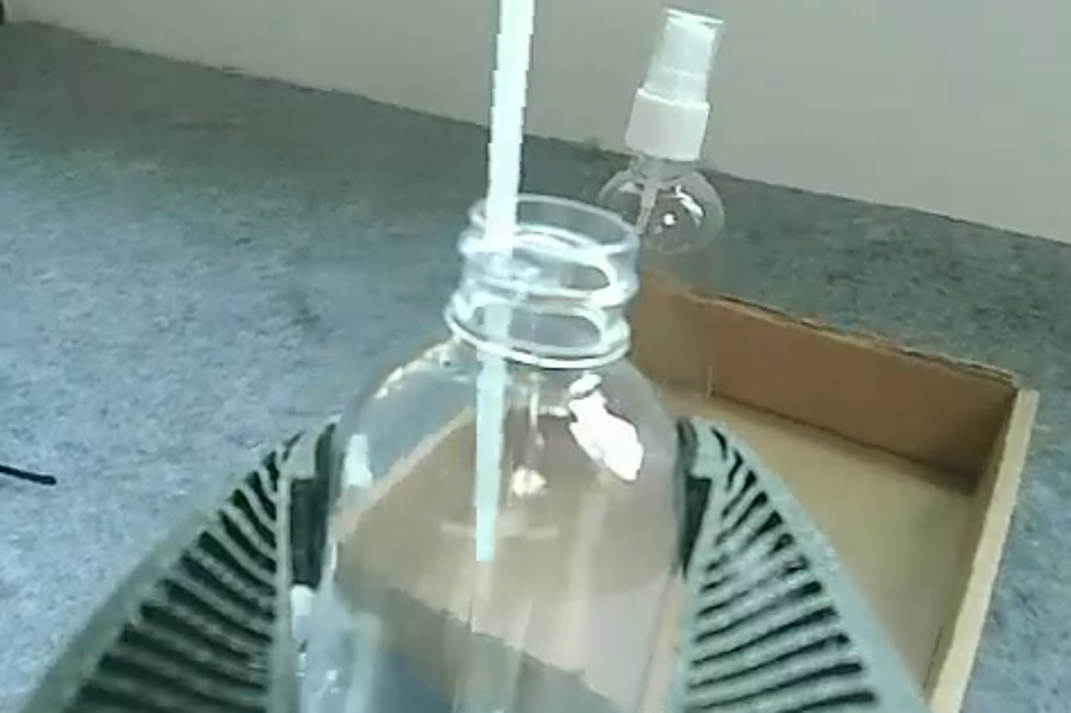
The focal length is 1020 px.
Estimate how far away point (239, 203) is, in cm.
49.9
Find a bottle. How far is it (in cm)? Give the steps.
Location: (464, 677)
Edges: (333, 488), (682, 517)
Size in the image = sqrt((682 - 333)**2 + (517 - 488)**2) = 350 px
Real size ~ 4.1 cm
Depth = focal length * real size / size in the image = 1020 * 4.1 / 350 = 11.9 cm
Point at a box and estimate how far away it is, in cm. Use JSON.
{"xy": [899, 443], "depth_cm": 33.6}
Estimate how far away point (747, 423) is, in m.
0.353
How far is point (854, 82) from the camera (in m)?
0.460
